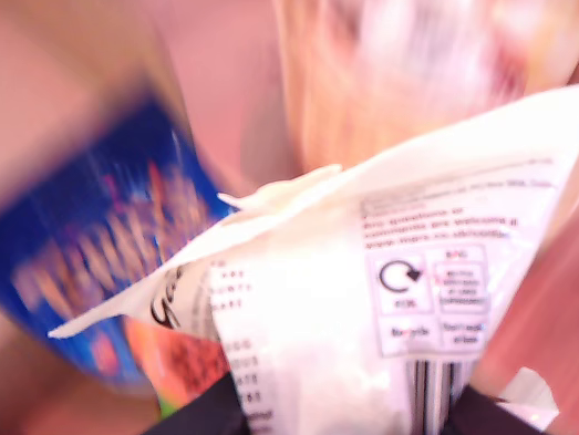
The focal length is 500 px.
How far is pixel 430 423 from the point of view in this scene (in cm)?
8.5

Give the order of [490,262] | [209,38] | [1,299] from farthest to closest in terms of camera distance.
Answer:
1. [209,38]
2. [1,299]
3. [490,262]

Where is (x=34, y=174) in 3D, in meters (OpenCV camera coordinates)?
(-0.133, -0.022, 0.274)

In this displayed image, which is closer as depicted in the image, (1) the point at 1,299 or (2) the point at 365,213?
(2) the point at 365,213

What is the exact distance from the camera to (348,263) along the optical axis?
0.090m

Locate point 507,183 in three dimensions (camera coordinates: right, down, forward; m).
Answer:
(0.040, -0.006, 0.090)

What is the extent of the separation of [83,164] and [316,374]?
0.233 m

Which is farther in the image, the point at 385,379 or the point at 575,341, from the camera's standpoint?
the point at 575,341

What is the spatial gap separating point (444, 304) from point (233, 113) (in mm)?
421

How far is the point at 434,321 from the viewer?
0.275 feet

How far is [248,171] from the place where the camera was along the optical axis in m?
0.427

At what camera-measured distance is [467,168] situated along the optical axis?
0.312 ft

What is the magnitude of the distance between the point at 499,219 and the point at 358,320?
0.031 metres

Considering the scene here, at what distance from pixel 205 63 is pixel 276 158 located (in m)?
0.170

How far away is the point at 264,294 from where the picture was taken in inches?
3.63

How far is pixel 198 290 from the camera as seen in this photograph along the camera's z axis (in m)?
0.105

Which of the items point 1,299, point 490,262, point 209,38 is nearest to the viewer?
point 490,262

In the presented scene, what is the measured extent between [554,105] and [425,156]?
26mm

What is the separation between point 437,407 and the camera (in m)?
0.085

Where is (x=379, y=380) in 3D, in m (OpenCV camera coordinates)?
(0.015, 0.028, 0.084)

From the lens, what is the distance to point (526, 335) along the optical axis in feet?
1.025

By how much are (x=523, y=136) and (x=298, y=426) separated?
0.224 feet

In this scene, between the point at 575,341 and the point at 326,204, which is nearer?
the point at 326,204
